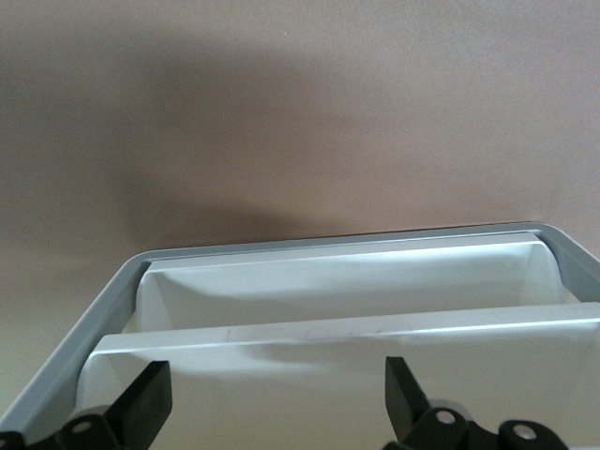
### Find the depth of the spot at x=127, y=104. No need to be exact.
8 inches

### When you look at this picture and think about how far things are from the camera, which would you say is nearer, the spot at x=23, y=155 or the spot at x=323, y=40?
The spot at x=323, y=40

### what depth is the spot at x=67, y=91 at
No need to be exact.
8 inches

### What's the z-distance of the spot at x=208, y=159 from the camera? No need to be exact.
9 inches

### Range to the spot at x=44, y=90? No need to be exact.
8 inches

### What's the range from the camera to the spot at x=441, y=182? No need to be exact.
9 inches

### Give an estimate of the distance between the spot at x=23, y=155 and the spot at x=44, y=90. No need to be exact.
2 inches

